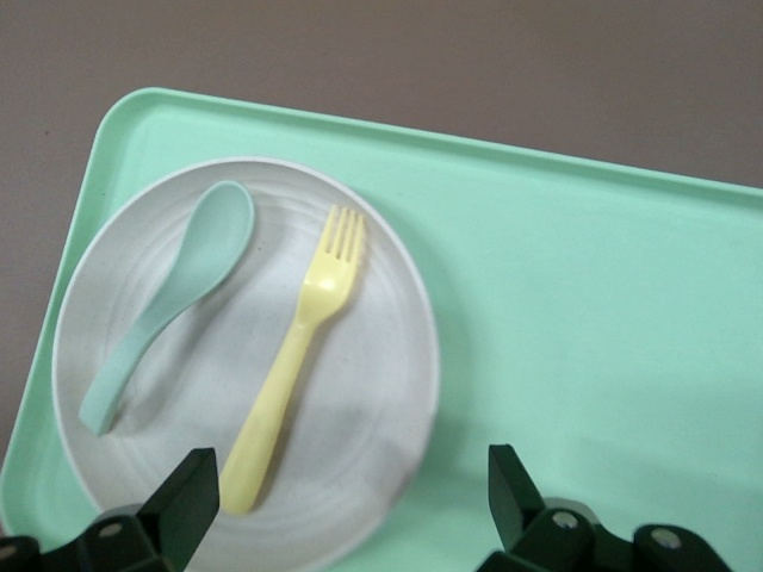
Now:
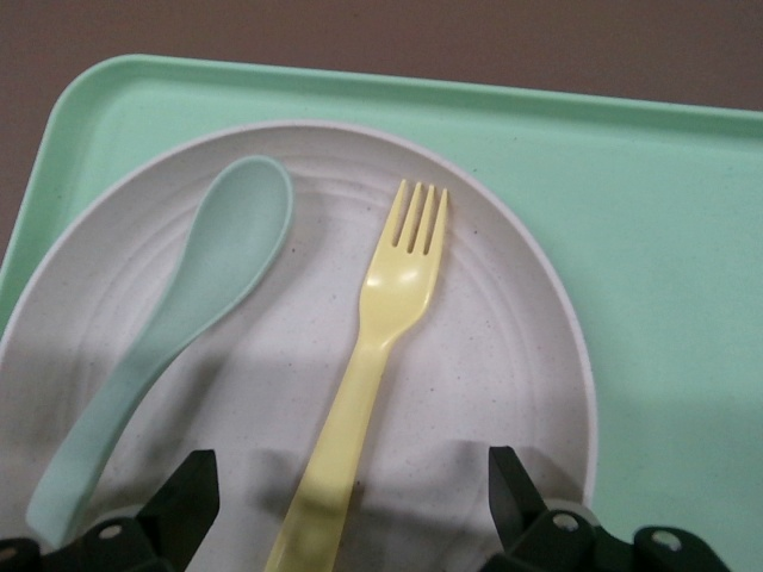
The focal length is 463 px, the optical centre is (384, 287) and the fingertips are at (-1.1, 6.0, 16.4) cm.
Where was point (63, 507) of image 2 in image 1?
[100, 410]
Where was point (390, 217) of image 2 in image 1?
[325, 231]
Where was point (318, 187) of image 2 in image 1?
[279, 203]
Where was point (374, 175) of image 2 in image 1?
[317, 198]
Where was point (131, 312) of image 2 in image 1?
[148, 284]
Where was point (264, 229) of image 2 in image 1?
[235, 234]
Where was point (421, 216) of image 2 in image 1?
[346, 233]
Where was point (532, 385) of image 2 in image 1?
[412, 364]
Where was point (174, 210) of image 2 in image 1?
[177, 214]
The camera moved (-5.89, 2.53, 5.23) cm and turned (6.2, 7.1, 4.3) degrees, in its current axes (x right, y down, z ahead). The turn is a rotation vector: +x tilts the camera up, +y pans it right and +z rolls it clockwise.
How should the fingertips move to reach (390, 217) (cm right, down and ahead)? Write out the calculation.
In image 1: (325, 231)
Lens distortion: small
Without the rotation = (325, 231) rotated by (-6.2, -7.1, -4.3) degrees = (264, 287)
Disparity in x = 264 - 390 = -126 px
Pixels from centre = 264 - 384 = -120 px
Depth = (focal length · move right - pixels from centre · move ahead) / disparity = (463 · (-5.89) - (-120) · 5.23) / (-126) = (-2727.07 - (-627.6)) / (-126) = -2099.47 / (-126) = 16.7 cm
Right of the camera = (x - centre x) · depth / focal length = (390 - 384) · 16.7 / 463 = 0.2 cm
Down from the camera = (y - centre y) · depth / focal length = (217 - 287) · 16.7 / 463 = -2.5 cm
From the fingertips = (right, down, depth) - fingertips = (0.2, -2.5, 16.7) - (-1.1, 6.0, 16.4) = (1.3, -8.5, 0.3) cm
Between the fingers? no
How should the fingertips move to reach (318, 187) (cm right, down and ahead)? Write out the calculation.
In image 1: (279, 203)
Lens distortion: small
Without the rotation = (279, 203) rotated by (-6.2, -7.1, -4.3) degrees = (214, 262)
Disparity in x = 214 - 318 = -104 px
Pixels from centre = 214 - 384 = -170 px
Depth = (focal length · move right - pixels from centre · move ahead) / disparity = (463 · (-5.89) - (-170) · 5.23) / (-104) = (-2727.07 - (-889.1)) / (-104) = -1837.97 / (-104) = 17.7 cm
Right of the camera = (x - centre x) · depth / focal length = (318 - 384) · 17.7 / 463 = -2.5 cm
Down from the camera = (y - centre y) · depth / focal length = (187 - 287) · 17.7 / 463 = -3.8 cm
From the fingertips = (right, down, depth) - fingertips = (-2.5, -3.8, 17.7) - (-1.1, 6.0, 16.4) = (-1.4, -9.8, 1.3) cm
Between the fingers? no
